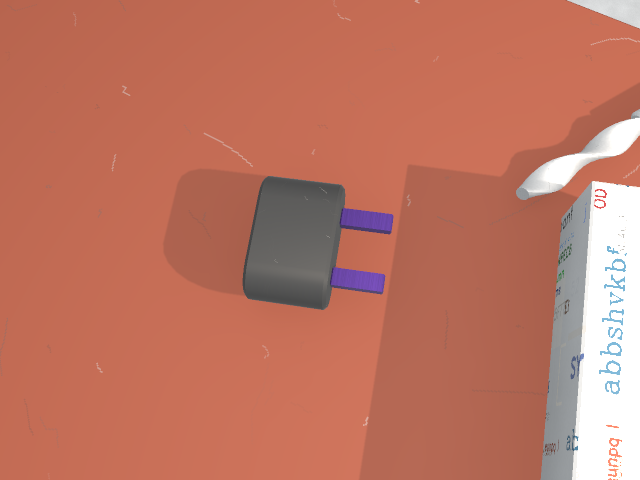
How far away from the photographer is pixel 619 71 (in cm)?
25.8

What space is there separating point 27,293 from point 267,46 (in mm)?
136

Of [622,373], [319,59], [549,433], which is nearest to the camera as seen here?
[622,373]

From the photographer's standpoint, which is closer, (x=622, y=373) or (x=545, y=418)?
(x=622, y=373)

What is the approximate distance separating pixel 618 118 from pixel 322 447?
6.48 inches

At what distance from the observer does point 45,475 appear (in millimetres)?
228

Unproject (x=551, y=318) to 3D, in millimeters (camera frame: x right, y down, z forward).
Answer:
(81, 27, 231)

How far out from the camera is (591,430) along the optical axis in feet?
0.607

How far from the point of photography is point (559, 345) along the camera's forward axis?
0.712 ft

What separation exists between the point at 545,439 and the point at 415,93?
0.136 m

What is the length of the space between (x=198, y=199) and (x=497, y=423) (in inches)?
5.33

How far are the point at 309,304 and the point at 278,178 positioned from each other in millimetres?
46

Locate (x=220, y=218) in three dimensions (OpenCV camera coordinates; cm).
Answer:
(-3.8, -0.8, 25.2)

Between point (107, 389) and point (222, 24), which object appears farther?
point (222, 24)

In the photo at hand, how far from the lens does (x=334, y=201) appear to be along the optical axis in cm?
22.6

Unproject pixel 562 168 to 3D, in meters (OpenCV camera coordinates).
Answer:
(0.087, -0.026, 0.239)

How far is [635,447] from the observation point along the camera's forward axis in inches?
7.19

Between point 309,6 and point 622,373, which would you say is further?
point 309,6

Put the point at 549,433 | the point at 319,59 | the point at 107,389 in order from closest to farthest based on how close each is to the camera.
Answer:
the point at 549,433, the point at 107,389, the point at 319,59

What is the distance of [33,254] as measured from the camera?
0.253 metres

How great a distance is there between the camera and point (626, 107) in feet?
0.830

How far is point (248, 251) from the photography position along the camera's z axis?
0.224m
